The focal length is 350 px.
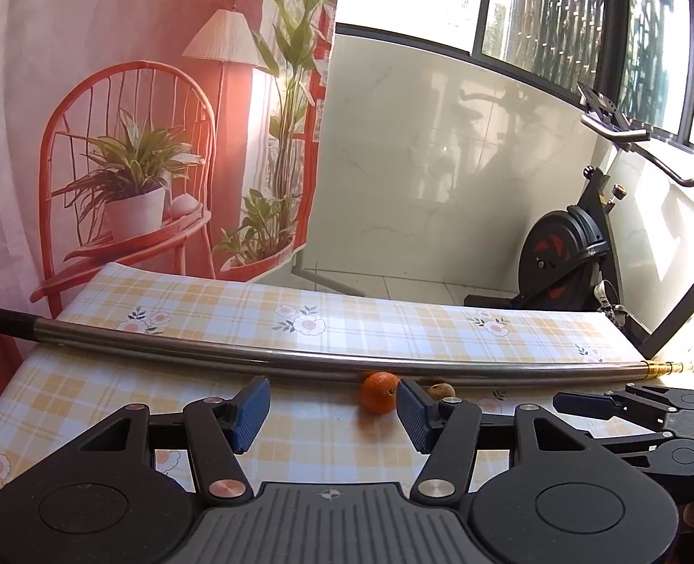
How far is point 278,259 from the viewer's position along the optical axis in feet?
3.610

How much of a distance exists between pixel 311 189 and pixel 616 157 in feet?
3.604

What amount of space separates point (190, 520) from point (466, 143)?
1.484m

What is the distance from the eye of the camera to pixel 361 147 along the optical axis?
1.269 meters

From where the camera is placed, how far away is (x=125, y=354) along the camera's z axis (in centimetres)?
30.3

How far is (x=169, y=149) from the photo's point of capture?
59.0 centimetres

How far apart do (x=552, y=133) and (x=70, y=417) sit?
1747 mm

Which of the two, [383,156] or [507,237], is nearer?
[383,156]

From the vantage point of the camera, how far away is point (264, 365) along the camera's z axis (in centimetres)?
32.3

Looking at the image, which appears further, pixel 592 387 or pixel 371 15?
pixel 371 15

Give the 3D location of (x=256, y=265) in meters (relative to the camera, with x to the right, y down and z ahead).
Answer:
(-0.264, -0.050, 1.020)

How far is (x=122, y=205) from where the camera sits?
53.5 centimetres

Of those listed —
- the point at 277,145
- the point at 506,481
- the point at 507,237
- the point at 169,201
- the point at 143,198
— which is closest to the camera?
the point at 506,481

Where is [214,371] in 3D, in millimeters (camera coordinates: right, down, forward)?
(-130, 87, 324)

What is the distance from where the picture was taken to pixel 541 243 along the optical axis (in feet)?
4.239

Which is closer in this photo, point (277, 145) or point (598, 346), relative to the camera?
point (598, 346)

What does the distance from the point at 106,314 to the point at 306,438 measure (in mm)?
288

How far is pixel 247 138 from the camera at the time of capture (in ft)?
2.600

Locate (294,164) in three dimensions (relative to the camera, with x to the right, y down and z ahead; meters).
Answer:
(-0.156, -0.355, 1.021)

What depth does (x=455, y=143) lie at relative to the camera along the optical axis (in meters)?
1.301

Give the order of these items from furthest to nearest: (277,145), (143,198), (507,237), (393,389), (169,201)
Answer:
(507,237)
(277,145)
(169,201)
(143,198)
(393,389)

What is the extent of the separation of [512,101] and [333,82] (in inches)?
28.95

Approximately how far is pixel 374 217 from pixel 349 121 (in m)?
0.397
